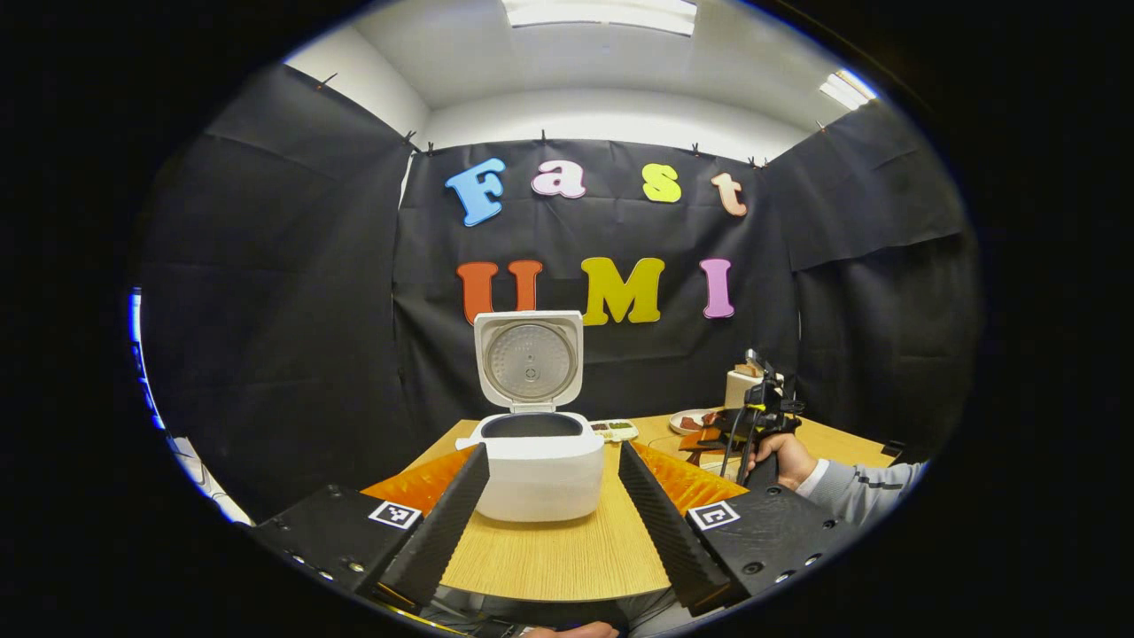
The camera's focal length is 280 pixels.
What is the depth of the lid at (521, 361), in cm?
59.2
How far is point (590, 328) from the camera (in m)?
1.033
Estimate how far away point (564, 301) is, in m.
1.017
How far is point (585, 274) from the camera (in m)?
1.022
